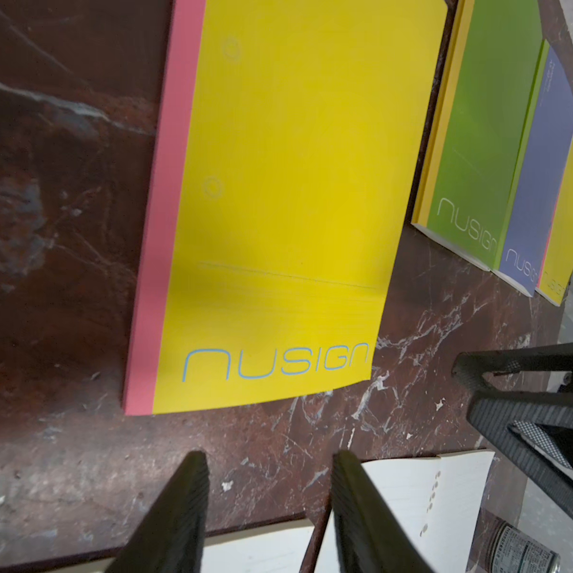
Question: State the position of the purple notebook relative to the fingertips of the gripper as x, y, z values in mm, with the camera axes being x right, y down, z forward.
Answer: [301, -220, 244]

